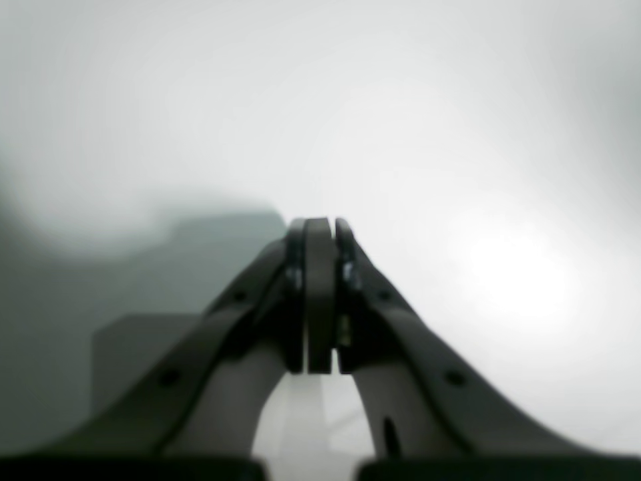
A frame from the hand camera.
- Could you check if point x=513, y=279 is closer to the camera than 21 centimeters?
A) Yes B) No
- A
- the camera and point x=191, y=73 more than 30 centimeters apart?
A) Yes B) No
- B
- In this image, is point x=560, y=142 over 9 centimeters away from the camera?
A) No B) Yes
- B
